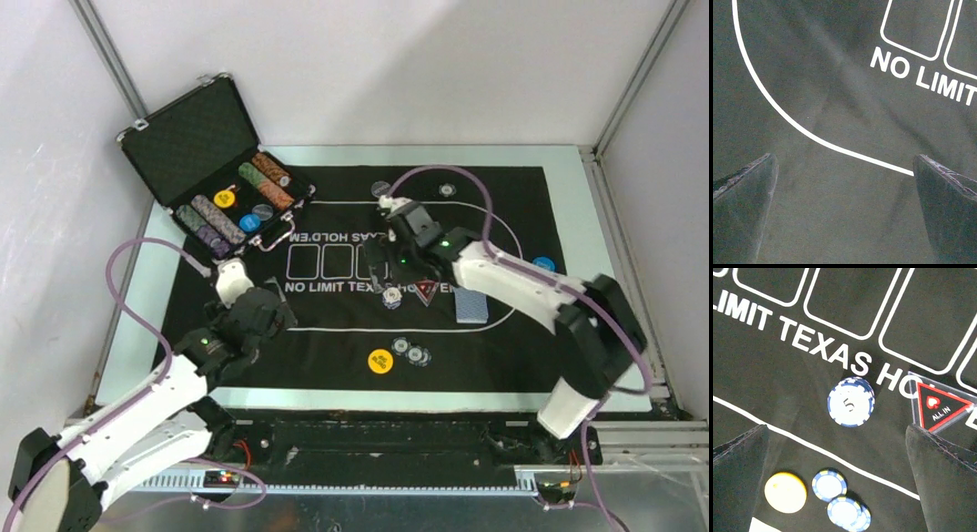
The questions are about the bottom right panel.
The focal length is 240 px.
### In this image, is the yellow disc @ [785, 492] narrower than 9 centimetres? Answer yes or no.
yes

